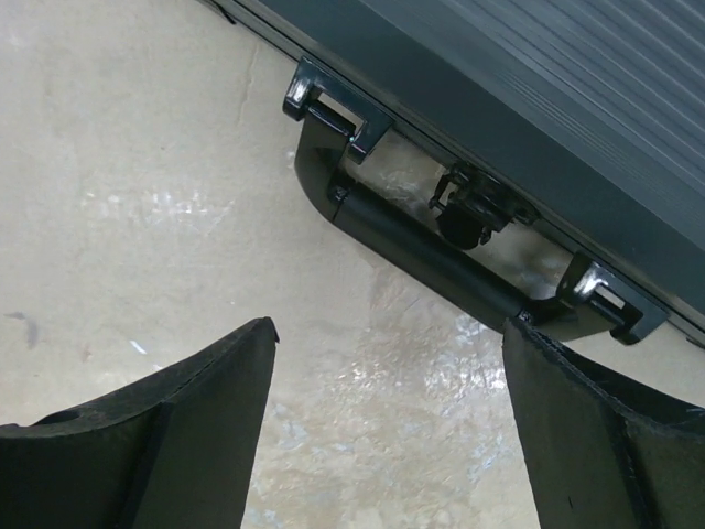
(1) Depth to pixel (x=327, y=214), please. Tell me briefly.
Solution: Estimated at 20.4 centimeters.
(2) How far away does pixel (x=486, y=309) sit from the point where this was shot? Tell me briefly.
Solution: That's 20.2 centimeters.
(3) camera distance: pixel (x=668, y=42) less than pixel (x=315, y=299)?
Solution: Yes
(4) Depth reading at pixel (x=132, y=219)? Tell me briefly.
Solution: Roughly 23.4 centimeters.
